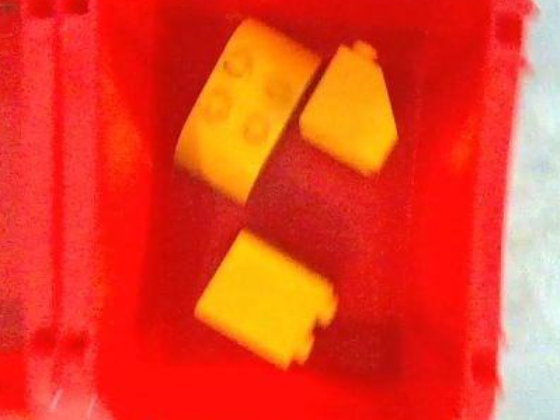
Is the width of the yellow brick seen at 347,120 above 0.068 m?
Answer: No.
Report the point-to-point distance between the yellow lego seen at 263,298 and the yellow brick seen at 347,120. No need to be exact.
Answer: 0.07 m.
the yellow lego seen at 263,298, width
No need to be exact.
Answer: 0.04 m.
